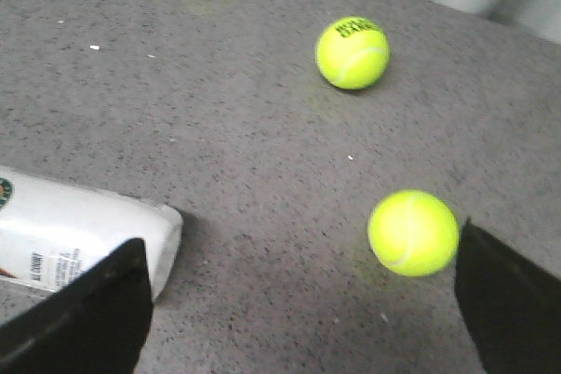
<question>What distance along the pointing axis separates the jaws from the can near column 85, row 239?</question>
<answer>Approximately 149 mm.</answer>
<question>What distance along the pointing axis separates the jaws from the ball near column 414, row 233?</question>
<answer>Approximately 192 mm.</answer>
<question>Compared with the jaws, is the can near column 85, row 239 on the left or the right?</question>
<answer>Left.</answer>
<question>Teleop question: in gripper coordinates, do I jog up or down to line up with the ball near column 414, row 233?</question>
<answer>Down.</answer>
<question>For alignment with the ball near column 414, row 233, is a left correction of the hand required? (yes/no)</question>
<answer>No.</answer>
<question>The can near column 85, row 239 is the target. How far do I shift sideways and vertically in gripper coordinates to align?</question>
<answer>Left: 135 mm, then down: 88 mm.</answer>
